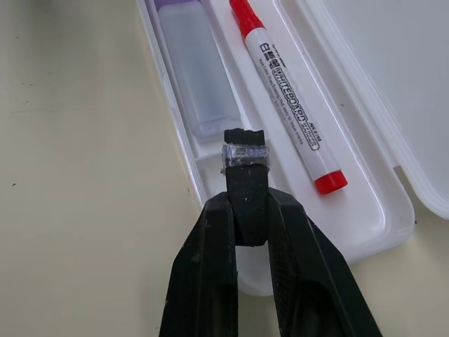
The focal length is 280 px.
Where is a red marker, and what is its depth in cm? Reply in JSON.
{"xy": [323, 168], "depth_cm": 13.3}
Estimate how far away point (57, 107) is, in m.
0.15
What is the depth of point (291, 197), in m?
0.09
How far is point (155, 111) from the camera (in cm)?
15.3
